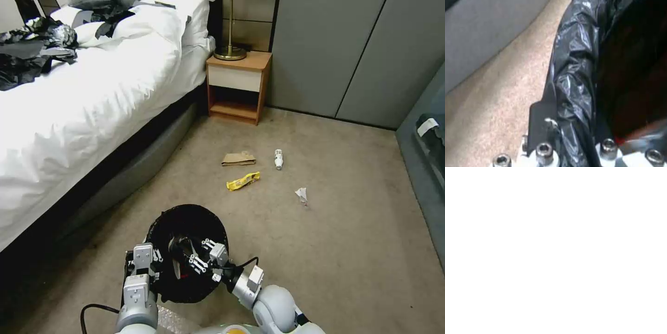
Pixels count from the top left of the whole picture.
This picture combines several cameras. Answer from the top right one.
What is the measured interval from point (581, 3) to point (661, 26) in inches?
3.87

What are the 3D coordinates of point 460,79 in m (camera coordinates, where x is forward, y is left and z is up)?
(0.524, 0.247, 0.008)

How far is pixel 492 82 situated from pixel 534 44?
0.137 m

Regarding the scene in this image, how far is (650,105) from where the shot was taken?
0.241 m

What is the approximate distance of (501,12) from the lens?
540 mm

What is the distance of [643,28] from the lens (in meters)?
0.191

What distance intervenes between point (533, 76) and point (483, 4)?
176mm

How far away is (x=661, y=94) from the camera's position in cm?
23.4

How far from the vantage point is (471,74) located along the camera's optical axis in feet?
1.777

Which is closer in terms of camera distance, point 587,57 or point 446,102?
point 587,57

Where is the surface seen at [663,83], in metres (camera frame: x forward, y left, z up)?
(0.229, -0.111, -0.001)

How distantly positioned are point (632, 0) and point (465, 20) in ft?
1.347

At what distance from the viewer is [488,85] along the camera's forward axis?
0.512m

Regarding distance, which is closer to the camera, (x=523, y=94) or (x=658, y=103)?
(x=658, y=103)

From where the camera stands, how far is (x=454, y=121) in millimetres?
467

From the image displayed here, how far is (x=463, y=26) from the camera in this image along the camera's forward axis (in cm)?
47.4

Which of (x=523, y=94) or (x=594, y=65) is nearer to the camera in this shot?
(x=594, y=65)
